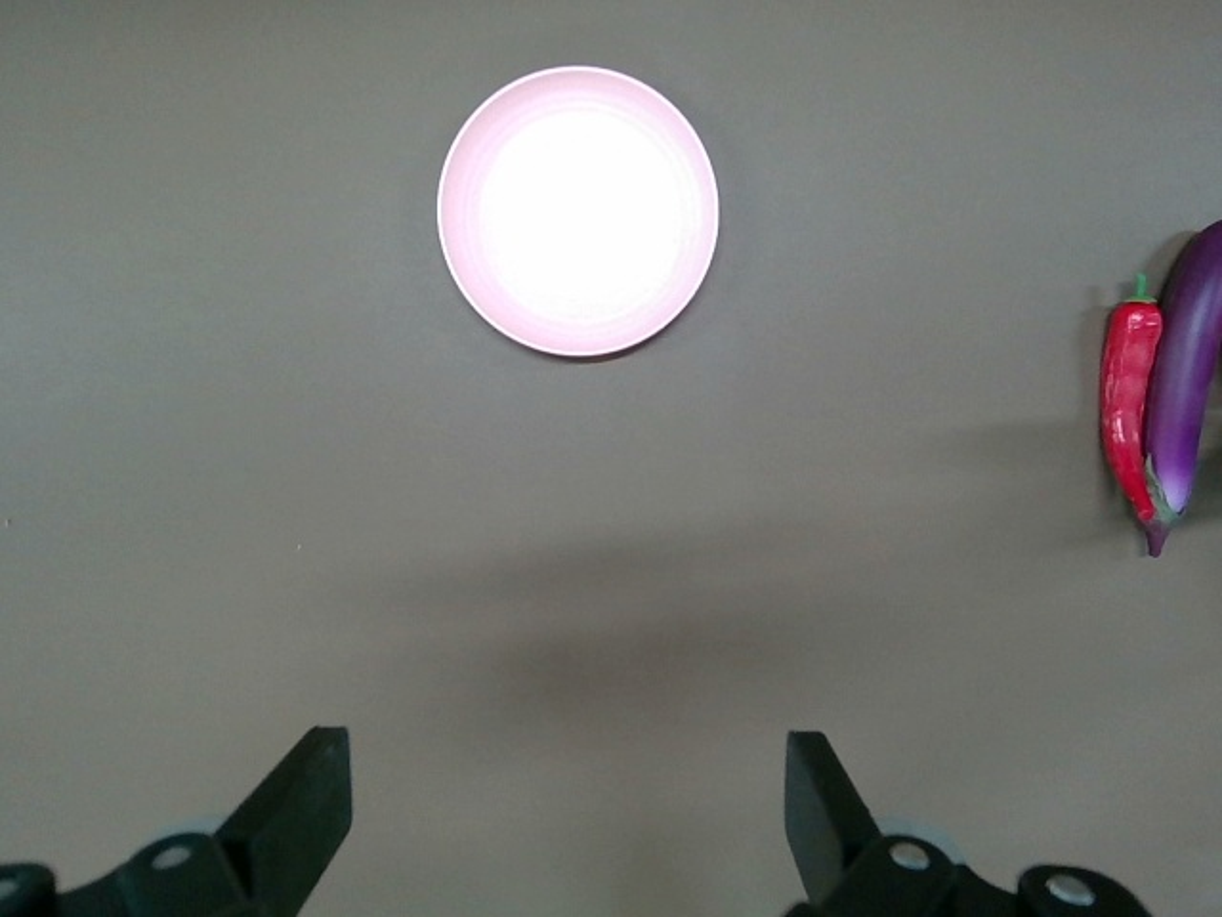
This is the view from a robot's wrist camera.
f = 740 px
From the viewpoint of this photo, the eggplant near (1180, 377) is 52.9 cm away.
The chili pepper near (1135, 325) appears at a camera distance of 53.5 cm.
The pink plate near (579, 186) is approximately 19.7 cm in width.
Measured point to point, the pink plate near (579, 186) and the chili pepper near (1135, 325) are 41.7 cm apart.
